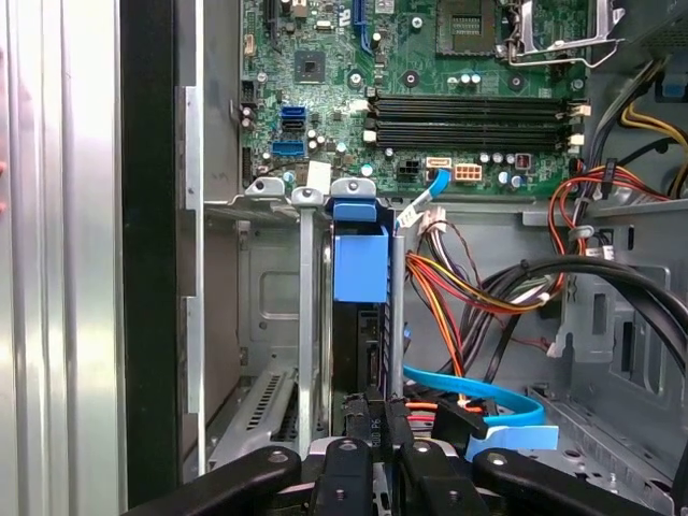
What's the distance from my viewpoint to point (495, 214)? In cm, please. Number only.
31.5
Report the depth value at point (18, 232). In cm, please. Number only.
32.1
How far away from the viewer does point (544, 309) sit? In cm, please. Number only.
32.0
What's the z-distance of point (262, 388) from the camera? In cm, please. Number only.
28.0
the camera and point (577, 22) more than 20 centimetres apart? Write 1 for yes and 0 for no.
1
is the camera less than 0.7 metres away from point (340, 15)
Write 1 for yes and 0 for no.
1
